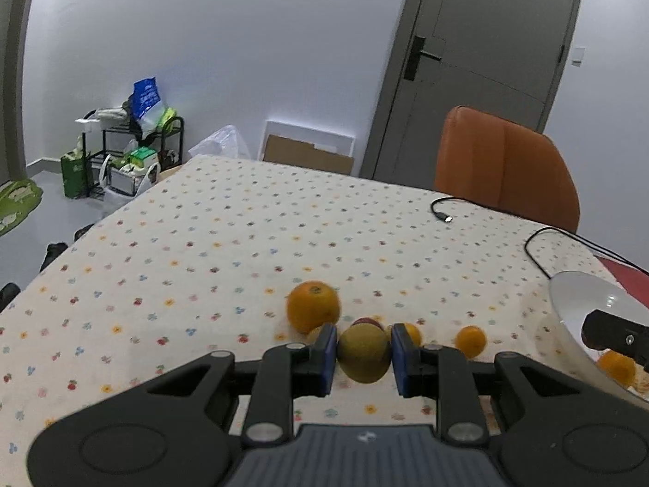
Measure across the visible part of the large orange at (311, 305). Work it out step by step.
Real size ≈ 3.8 cm
Endpoints: (287, 314), (337, 296)
Apparent size = √((337 - 287)² + (314 - 296)²) = 53 px
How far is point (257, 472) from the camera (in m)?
0.047
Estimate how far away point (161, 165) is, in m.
1.517
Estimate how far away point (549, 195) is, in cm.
76.1
